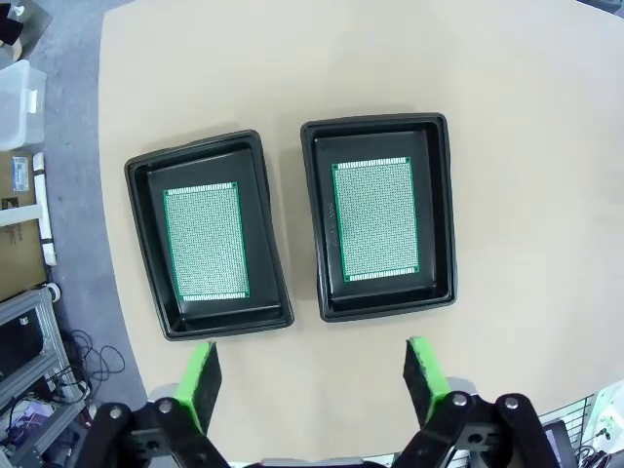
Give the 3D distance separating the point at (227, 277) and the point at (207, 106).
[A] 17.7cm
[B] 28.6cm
[A] 17.7cm
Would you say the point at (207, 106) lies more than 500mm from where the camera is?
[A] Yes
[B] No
[B] No
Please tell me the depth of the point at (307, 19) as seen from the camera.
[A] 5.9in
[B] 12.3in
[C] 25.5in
[B] 12.3in
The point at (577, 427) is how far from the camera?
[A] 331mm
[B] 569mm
[B] 569mm
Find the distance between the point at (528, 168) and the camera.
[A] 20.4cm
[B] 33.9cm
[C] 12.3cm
[B] 33.9cm
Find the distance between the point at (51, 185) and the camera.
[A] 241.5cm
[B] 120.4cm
[B] 120.4cm
